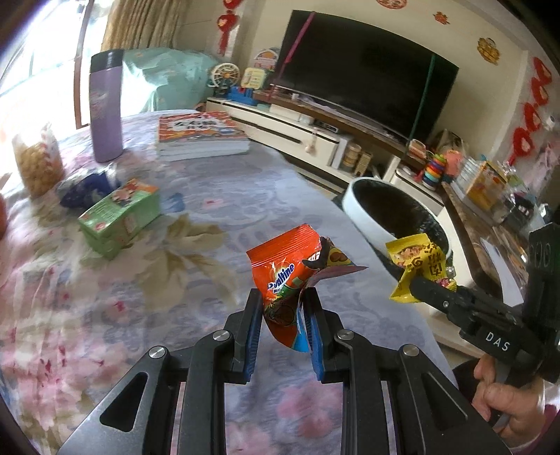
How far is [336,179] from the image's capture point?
1.37 m

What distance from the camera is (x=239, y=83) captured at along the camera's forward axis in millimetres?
1417

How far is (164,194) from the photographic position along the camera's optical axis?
0.782 ft

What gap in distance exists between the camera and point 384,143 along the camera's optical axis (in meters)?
1.11

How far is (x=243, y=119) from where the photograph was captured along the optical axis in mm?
1404

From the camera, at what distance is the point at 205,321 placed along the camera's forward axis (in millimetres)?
150

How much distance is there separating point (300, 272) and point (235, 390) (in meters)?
0.10

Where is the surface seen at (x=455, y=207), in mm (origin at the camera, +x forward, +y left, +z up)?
(674, -709, 134)

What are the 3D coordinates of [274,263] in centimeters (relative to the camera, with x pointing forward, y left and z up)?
(11.2, 0.5, -1.2)

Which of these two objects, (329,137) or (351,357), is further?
(329,137)

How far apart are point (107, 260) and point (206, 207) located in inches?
5.06

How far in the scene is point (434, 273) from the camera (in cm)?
14.7

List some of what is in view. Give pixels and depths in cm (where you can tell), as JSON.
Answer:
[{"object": "purple bottle", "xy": [105, 105]}, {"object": "desk", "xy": [196, 266], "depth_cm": 18.0}, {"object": "orange snack wrapper", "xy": [284, 277], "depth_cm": 10.4}, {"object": "green box", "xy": [119, 217], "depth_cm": 15.5}]

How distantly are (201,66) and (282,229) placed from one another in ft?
6.02

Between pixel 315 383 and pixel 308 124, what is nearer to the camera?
pixel 315 383

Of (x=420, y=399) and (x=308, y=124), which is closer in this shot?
(x=420, y=399)

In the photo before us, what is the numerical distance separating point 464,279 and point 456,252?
179 mm

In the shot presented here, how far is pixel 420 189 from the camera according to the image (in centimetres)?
111.1
